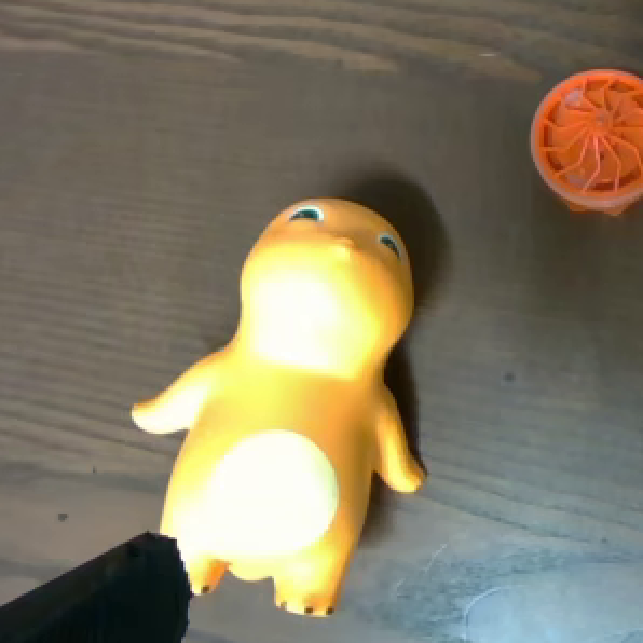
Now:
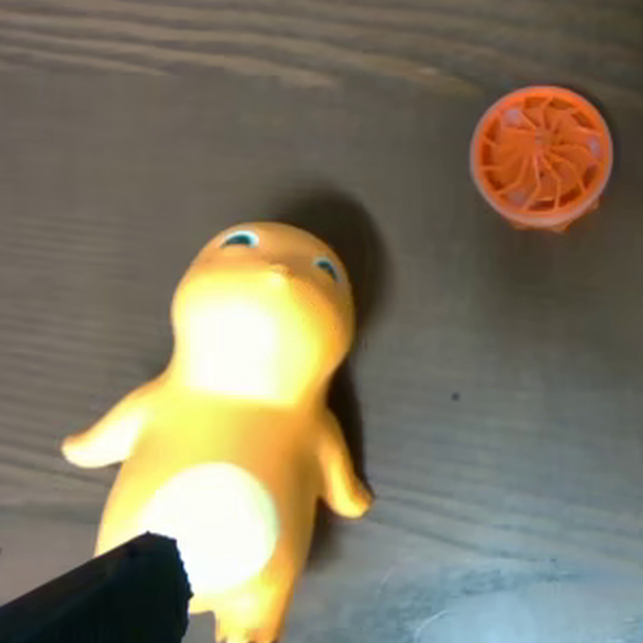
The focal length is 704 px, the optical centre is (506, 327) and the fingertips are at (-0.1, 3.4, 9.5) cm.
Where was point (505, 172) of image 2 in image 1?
[565, 153]
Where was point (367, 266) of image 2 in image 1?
[426, 246]
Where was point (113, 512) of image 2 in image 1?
[179, 478]
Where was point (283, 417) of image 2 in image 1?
[344, 388]
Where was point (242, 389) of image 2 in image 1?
[304, 361]
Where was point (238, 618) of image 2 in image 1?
[297, 583]
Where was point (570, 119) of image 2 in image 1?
[631, 101]
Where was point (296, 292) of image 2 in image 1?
[359, 267]
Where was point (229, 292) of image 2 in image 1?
[295, 265]
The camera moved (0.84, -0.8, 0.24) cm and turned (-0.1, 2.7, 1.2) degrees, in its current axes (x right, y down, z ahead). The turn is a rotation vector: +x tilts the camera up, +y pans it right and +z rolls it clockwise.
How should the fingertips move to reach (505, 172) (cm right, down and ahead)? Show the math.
Match in image 1: (565, 153)
Lens distortion: small
With the camera's turn undone = (565, 153) rotated by (0.1, -2.7, -1.2) degrees = (528, 151)
Parallax in x = 528 − 505 = 23 px
Pixels from centre = 528 − 506 = 22 px
Depth = (focal length × move right − pixels from centre × move ahead) / parallax = (704 × 0.84 − 22 × 0.24) / 23 = (591.36 − 5.28) / 23 = 586.08 / 23 = 25.5 cm
Right of the camera = (x − centre x) × depth / focal length = (505 − 506) × 25.5 / 704 = 0.0 cm
Down from the camera = (y − centre y) × depth / focal length = (172 − 327) × 25.5 / 704 = -5.6 cm
From the fingertips = (right, down, depth) − fingertips = (0.0, -5.6, 25.5) − (-0.1, 3.4, 9.5) = (0.1, -9.0, 16.0) cm
If I closed now, would that point be between the fingertips? no
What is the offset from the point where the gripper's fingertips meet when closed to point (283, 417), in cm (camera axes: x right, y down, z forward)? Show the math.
Match in image 1: (344, 388)
Lens distortion: small
With the camera's turn undone = (344, 388) rotated by (0.1, -2.7, -1.2) degrees = (310, 391)
Parallax in x = 310 − 283 = 27 px
Pixels from centre = 310 − 506 = -196 px
Depth = (focal length × move right − pixels from centre × move ahead) / parallax = (704 × 0.84 − (-196) × 0.24) / 27 = (591.36 − (-47.04)) / 27 = 638.4 / 27 = 23.6 cm
Right of the camera = (x − centre x) × depth / focal length = (283 − 506) × 23.6 / 704 = -7.5 cm
Down from the camera = (y − centre y) × depth / focal length = (417 − 327) × 23.6 / 704 = 3.0 cm
From the fingertips = (right, down, depth) − fingertips = (-7.5, 3.0, 23.6) − (-0.1, 3.4, 9.5) = (-7.4, -0.4, 14.1) cm
If I closed now, would that point be between the fingertips? no
